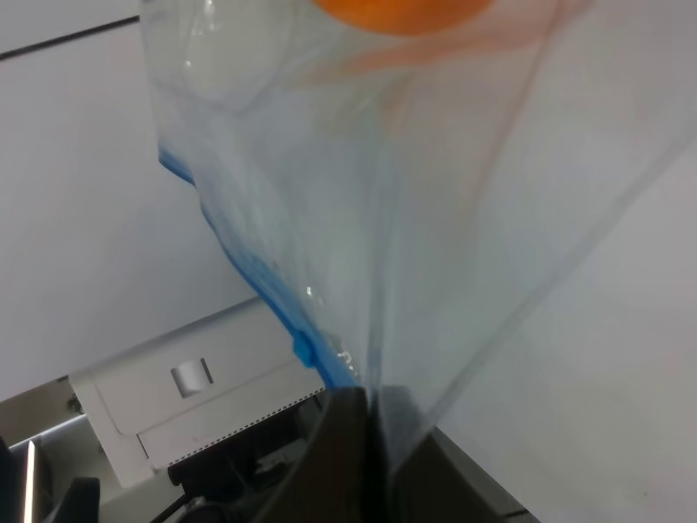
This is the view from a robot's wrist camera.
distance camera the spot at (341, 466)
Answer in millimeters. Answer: 88 millimeters, roughly.
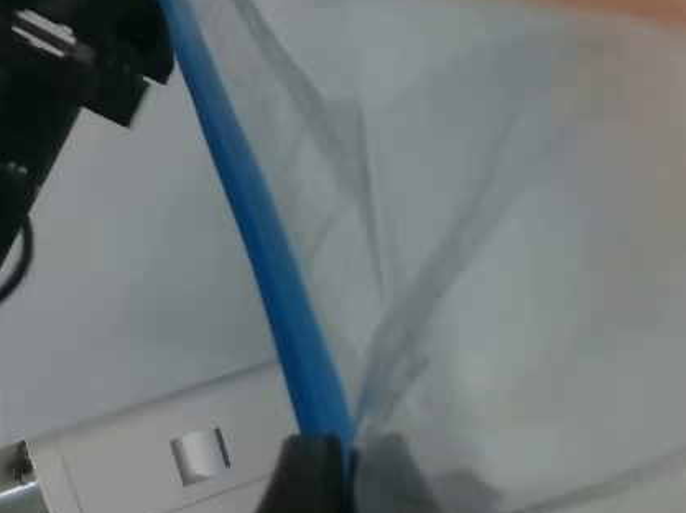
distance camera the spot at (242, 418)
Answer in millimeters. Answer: 1214 millimeters, roughly.
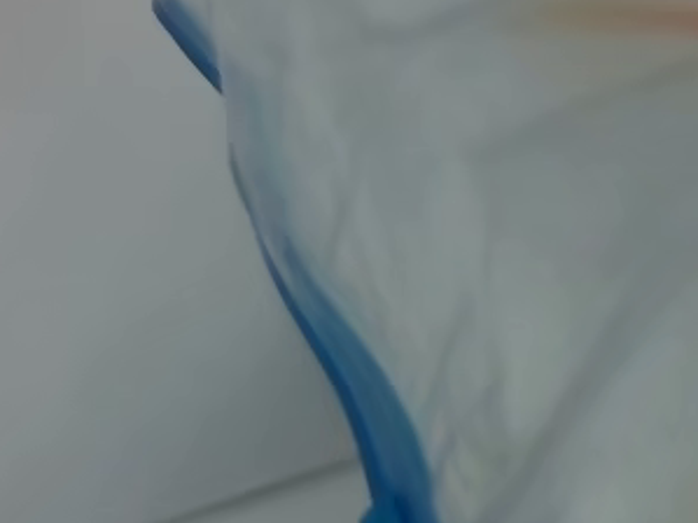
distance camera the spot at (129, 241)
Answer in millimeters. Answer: 774 millimeters, roughly.
